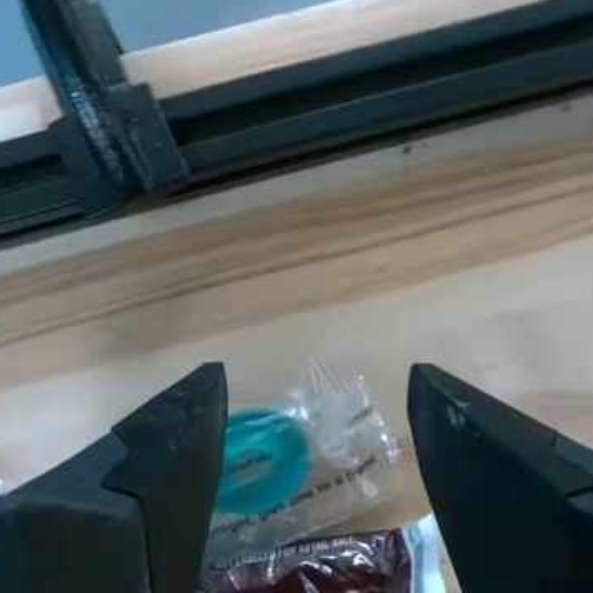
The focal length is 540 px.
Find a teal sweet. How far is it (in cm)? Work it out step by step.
Location: (272, 460)
Opposite edges: (260, 511), (273, 409)
Apparent span = sqrt((273 - 260)^2 + (511 - 409)^2) = 103 px
Actual span ≈ 2.5 cm
Distance = focal length * actual span / apparent span = 540 * 2.5 / 103 = 13.1 cm
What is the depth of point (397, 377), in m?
0.143
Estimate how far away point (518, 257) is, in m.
0.146
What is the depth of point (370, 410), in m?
0.142
